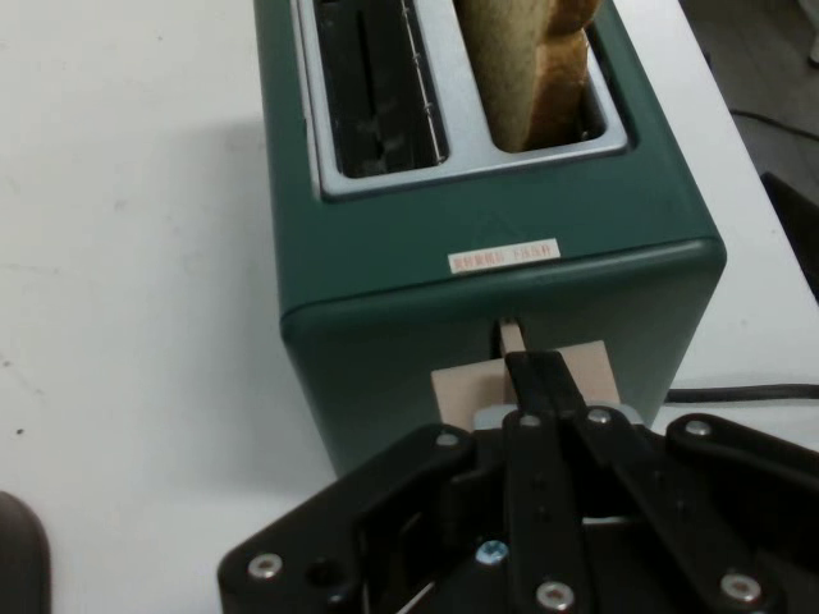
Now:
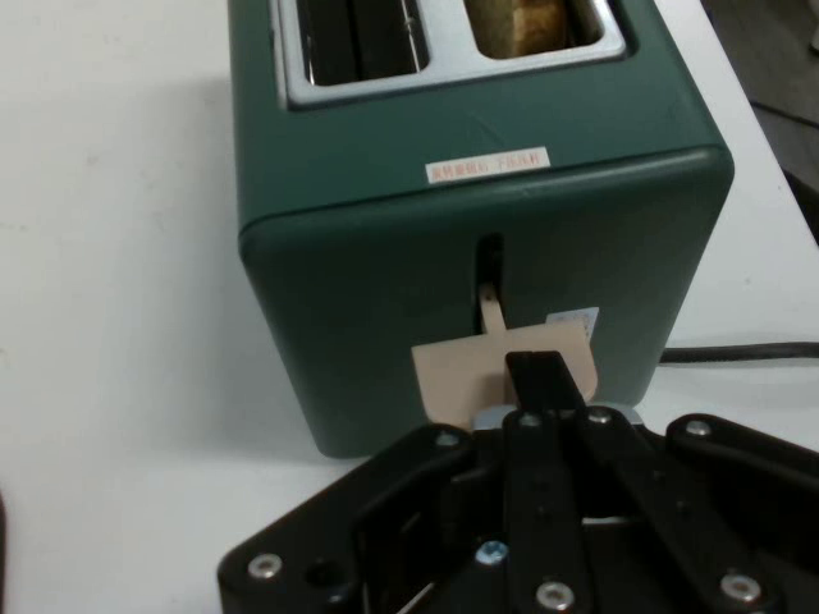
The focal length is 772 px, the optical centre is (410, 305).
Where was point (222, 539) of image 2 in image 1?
hidden
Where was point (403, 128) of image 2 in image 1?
[427, 219]
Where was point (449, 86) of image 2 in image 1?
[468, 178]
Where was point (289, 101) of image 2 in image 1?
[323, 192]
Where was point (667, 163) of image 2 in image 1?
[666, 253]
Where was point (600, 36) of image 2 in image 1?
[605, 129]
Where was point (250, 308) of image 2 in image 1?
[273, 350]
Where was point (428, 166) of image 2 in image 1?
[450, 257]
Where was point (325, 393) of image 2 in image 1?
[352, 445]
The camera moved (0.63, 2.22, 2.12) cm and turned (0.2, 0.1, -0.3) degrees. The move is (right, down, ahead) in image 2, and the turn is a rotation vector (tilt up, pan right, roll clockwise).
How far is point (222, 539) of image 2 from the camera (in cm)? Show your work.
Match in image 1: hidden, so can't triangulate
Depth ≈ 30.9 cm
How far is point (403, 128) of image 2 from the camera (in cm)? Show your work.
Match in image 1: (427, 219)
Lens distortion: small
Corrected for the turn = (427, 219) rotated by (-0.2, -0.1, 0.3) degrees = (426, 222)
Parallax in y = 222 − 128 = 94 px
Pixels from centre = 222 − 305 = -83 px
Depth = (focal length × move down − pixels from centre × move ahead) / parallax = (772 × 2.22 − (-83) × 2.12) / 94 = (1713.84 − (-175.96)) / 94 = 1889.8 / 94 = 20.1 cm
